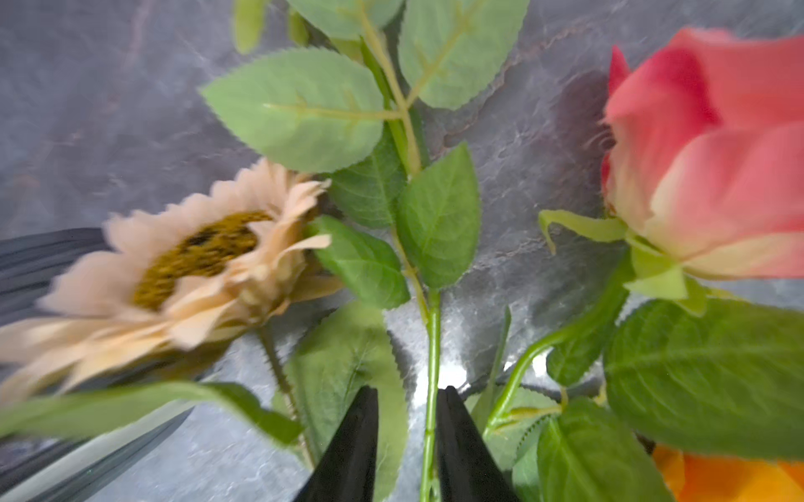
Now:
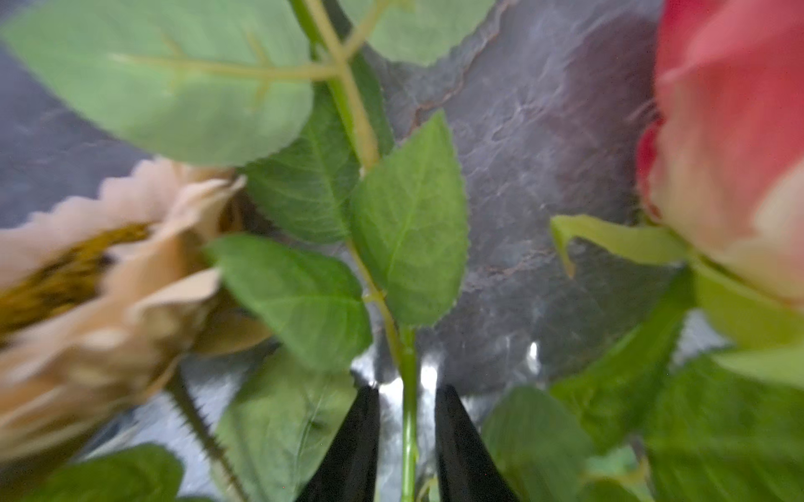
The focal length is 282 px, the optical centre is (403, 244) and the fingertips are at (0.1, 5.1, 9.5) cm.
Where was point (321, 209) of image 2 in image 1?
[376, 204]
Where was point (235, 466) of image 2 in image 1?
[296, 403]
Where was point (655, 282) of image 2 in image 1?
[621, 263]
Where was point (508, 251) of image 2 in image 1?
[510, 239]
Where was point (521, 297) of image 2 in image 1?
[520, 274]
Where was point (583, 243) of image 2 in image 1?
[558, 226]
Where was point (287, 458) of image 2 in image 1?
[336, 399]
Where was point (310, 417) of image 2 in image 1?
[355, 366]
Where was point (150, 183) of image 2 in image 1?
[249, 185]
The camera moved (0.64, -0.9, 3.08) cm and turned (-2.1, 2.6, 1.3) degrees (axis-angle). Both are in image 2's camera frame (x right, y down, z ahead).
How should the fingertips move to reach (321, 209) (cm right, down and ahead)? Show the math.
Same point in image 1: (376, 204)
Lens distortion: small
With the camera's turn undone = (376, 204) rotated by (2.1, -2.6, -1.3) degrees = (362, 194)
Parallax in x = 362 - 321 = 41 px
Pixels from centre = 362 - 403 = -41 px
Depth = (focal length · move right - pixels from centre · move ahead) / parallax = (282 · 0.64 - (-41) · 3.08) / 41 = (180.48 - (-126.28)) / 41 = 306.76 / 41 = 7.5 cm
Right of the camera = (x - centre x) · depth / focal length = (321 - 403) · 7.5 / 282 = -2.2 cm
Down from the camera = (y - centre y) · depth / focal length = (209 - 244) · 7.5 / 282 = -0.9 cm
From the fingertips = (right, down, depth) - fingertips = (-2.2, -0.9, 7.5) - (0.1, 5.1, 9.5) = (-2.3, -6.0, -2.0) cm
Would the fingertips close on that exact spot? no
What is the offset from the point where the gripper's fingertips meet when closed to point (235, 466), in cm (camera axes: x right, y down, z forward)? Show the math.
Same point in image 1: (296, 403)
Lens distortion: small
With the camera's turn undone = (296, 403) rotated by (2.1, -2.6, -1.3) degrees = (287, 395)
Parallax in y = 395 - 466 = -71 px
Pixels from centre = 395 - 244 = 151 px
Depth = (focal length · move down - pixels from centre · move ahead) / parallax = (282 · (-0.9) - 151 · 3.08) / (-71) = (-253.8 - 465.08) / (-71) = -718.88 / (-71) = 10.1 cm
Right of the camera ≈ -6.1 cm
Down from the camera ≈ 7.5 cm
From the fingertips = (right, down, depth) - fingertips = (-6.1, 7.5, 10.1) - (0.1, 5.1, 9.5) = (-6.2, 2.4, 0.6) cm
Would the fingertips close on that exact spot? no
